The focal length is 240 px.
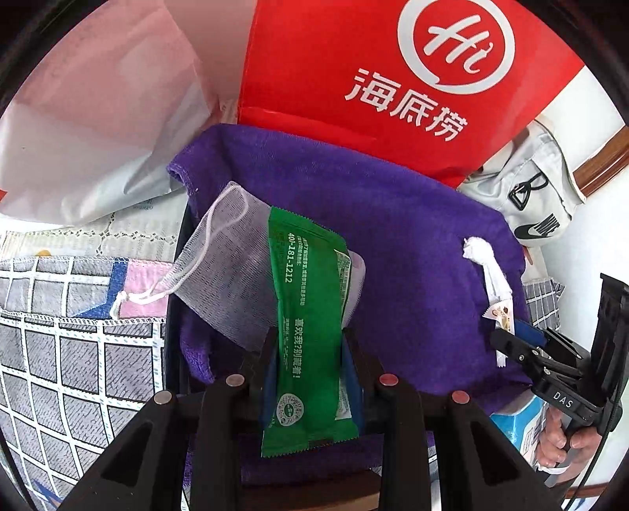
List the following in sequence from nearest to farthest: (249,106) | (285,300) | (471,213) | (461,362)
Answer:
(285,300)
(249,106)
(461,362)
(471,213)

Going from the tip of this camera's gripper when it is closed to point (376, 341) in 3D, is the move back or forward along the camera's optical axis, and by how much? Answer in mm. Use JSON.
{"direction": "forward", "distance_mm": 24}

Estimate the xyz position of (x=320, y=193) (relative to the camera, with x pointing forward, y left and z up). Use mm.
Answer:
(174, -8, 59)

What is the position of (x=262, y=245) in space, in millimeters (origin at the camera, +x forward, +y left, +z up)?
(138, 28, 16)

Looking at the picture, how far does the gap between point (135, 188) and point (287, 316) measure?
4.67 inches

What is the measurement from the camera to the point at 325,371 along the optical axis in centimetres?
10.8

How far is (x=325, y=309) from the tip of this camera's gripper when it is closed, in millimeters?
24

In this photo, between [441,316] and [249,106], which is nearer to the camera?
[249,106]

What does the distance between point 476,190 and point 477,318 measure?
161mm

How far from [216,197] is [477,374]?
258 millimetres

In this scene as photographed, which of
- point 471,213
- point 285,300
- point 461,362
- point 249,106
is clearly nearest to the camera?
point 285,300

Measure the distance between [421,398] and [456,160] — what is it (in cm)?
19.9

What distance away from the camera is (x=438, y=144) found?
6.18 inches

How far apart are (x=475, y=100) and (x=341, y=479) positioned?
249mm

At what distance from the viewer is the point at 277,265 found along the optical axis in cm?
11.0

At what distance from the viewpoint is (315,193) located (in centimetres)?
17.3

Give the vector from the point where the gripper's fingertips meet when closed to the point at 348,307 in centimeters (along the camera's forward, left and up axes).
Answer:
(1.7, -2.4, 1.4)

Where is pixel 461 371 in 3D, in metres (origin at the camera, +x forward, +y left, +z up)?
(0.169, -0.132, -0.087)

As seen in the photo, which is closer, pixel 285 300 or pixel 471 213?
pixel 285 300

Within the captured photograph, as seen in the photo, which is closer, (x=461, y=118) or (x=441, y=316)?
(x=461, y=118)

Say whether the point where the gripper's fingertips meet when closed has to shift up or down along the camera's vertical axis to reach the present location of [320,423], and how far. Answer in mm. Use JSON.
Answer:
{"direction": "down", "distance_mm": 38}

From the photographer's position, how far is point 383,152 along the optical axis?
17.0 centimetres

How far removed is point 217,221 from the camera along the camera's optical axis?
123 mm

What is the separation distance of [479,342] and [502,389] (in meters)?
0.061

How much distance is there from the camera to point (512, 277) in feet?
0.690

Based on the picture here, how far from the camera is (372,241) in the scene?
0.595ft

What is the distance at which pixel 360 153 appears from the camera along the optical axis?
0.549ft
